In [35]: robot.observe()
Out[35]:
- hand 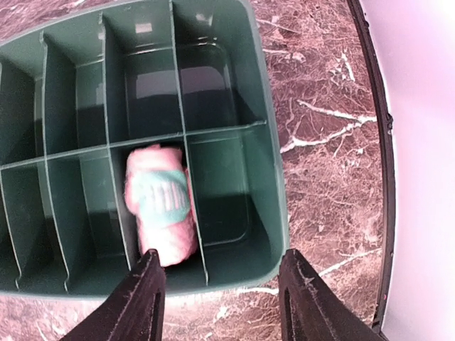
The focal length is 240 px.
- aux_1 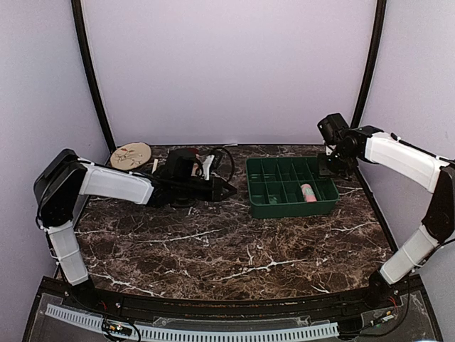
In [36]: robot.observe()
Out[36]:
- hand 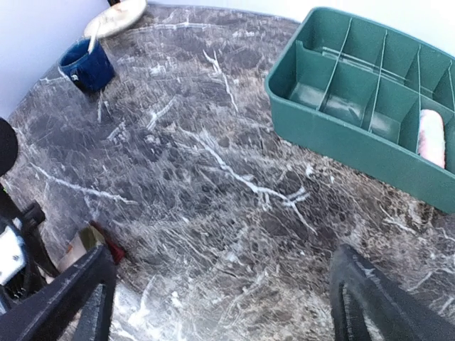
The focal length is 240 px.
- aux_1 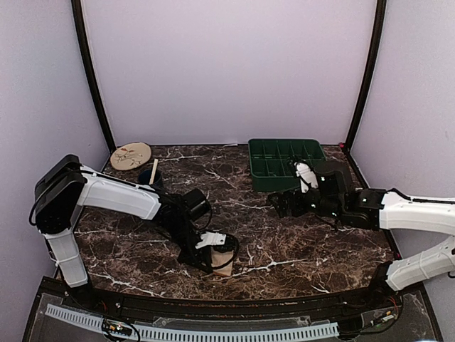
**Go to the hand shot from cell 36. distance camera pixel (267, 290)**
approx. 232 mm

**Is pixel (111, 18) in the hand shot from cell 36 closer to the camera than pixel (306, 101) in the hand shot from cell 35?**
no

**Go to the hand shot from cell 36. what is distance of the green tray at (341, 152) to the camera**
approx. 255 mm

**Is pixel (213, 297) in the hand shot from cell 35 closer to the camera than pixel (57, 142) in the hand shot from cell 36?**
yes

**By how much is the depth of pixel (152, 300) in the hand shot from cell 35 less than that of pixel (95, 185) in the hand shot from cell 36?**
262 mm

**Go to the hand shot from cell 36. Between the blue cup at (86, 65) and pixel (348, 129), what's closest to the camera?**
pixel (348, 129)

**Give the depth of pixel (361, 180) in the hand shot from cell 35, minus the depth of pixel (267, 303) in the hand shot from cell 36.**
41 mm

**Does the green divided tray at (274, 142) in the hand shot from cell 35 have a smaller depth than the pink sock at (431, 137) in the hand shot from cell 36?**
yes

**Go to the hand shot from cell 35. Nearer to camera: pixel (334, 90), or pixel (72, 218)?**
pixel (72, 218)

